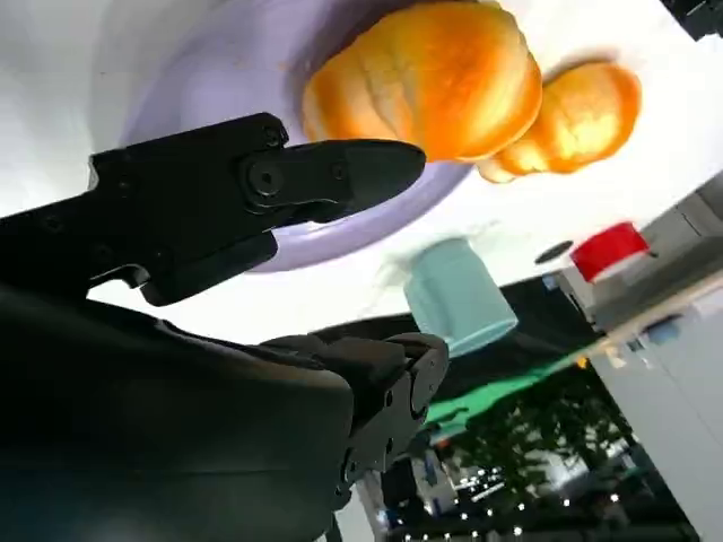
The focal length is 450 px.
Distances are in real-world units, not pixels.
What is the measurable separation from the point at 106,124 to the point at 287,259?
0.464ft

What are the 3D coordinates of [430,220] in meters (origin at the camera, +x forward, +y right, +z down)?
(0.381, 0.059, -0.047)

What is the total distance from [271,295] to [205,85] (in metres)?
0.225

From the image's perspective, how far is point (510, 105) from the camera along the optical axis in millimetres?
179

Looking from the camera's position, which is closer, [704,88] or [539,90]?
[539,90]

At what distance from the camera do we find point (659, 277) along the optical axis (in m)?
1.933

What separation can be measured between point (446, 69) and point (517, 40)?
3.2 centimetres

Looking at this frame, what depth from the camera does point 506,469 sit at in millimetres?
3904

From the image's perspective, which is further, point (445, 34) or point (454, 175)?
point (454, 175)

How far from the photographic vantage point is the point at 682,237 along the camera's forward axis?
1.886 m

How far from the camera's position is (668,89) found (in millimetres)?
349

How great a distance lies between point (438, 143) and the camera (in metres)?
0.182

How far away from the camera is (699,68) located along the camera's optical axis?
0.340m

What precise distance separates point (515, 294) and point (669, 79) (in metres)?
0.701

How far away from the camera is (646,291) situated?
196.1 cm

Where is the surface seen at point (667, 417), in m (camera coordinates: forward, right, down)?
(2.159, 1.503, 0.704)

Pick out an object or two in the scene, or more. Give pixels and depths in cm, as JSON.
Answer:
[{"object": "plate", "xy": [202, 69], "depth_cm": 17.8}, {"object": "bread", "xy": [435, 76], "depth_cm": 16.5}]

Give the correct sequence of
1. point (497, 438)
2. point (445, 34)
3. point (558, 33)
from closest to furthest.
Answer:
point (445, 34) → point (558, 33) → point (497, 438)
